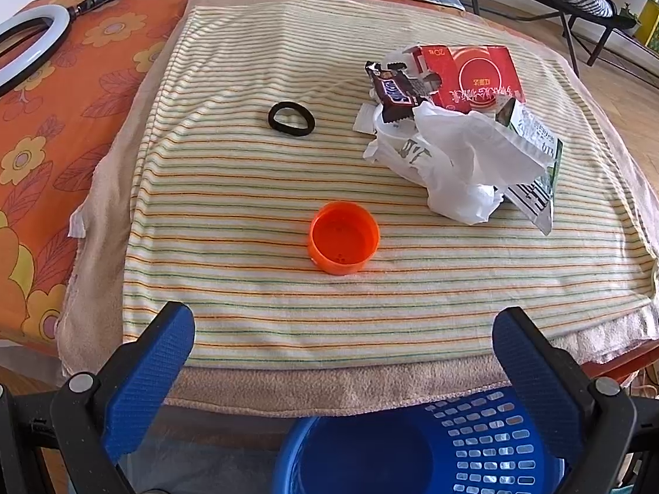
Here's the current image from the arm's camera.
**To reach the striped towel at (x=278, y=162), does the brown candy wrapper need to go left or right, judging by the image?**
left

**As the camera sees it, how much left or right, up or down, and forward or back does the striped towel at (x=278, y=162) need to travel to get to the red box at (x=478, y=77)? Answer in cm. Positive means right and up and forward.**
(20, 10, 7)

**Image-space vertical direction needed to move the brown candy wrapper onto the orange cap at (x=343, y=237): up or down?**
down

**Is the orange cap at (x=343, y=237) wider than 3cm across?**
yes

**Imagine sliding the brown candy wrapper at (x=396, y=86) to where the crumpled white bag at (x=455, y=162) is: how far left/right, up/down and forward/back does it go, by the camera's axes? Answer in cm. Count right and up and forward as positive.**
(2, -8, -9)

**Is the striped towel at (x=278, y=162) sitting left or right of the green milk carton at (x=538, y=125) in the photo?**
left

**Hey, how would you shift the blue basket at (x=419, y=486) so it ends up where the striped towel at (x=278, y=162) is? Use the camera's left/right, up/down and forward/back. Answer in cm. Use signs: + is right and up and forward.**
(-16, 42, -10)

